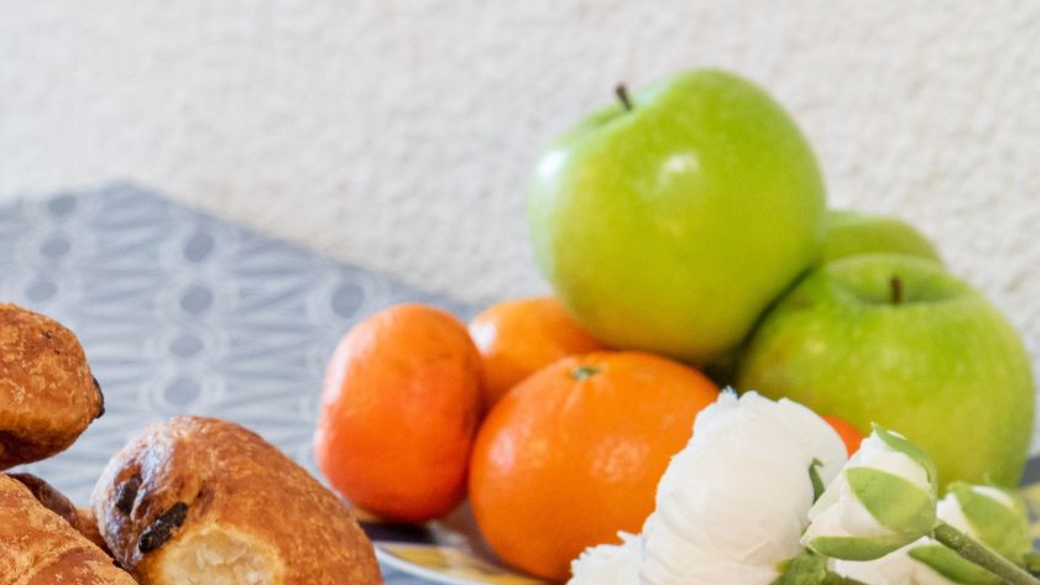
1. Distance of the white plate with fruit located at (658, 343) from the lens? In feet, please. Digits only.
3.8
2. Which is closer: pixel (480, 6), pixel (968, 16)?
pixel (968, 16)
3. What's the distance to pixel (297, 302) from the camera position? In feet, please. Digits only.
4.7
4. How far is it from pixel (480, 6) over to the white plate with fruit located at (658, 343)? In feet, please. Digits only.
1.3
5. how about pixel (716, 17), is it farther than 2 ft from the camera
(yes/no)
Yes
